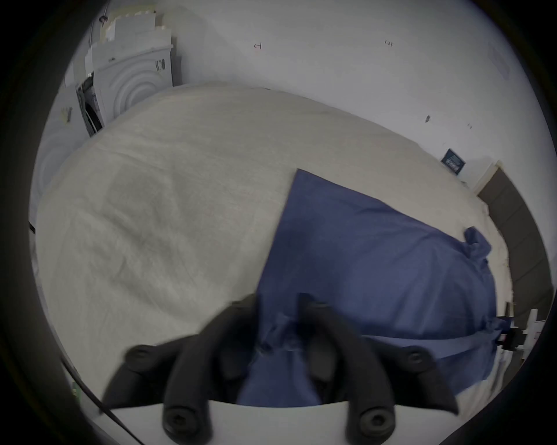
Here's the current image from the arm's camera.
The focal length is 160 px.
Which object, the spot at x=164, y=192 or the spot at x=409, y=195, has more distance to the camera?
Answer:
spot at x=409, y=195
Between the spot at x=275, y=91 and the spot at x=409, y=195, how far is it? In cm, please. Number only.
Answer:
73.5
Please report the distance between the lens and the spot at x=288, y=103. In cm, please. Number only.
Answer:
50.3
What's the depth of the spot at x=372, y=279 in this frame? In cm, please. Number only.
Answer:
16.8
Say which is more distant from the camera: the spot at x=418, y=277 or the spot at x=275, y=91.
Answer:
spot at x=275, y=91
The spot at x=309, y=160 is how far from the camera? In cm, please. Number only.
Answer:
28.1
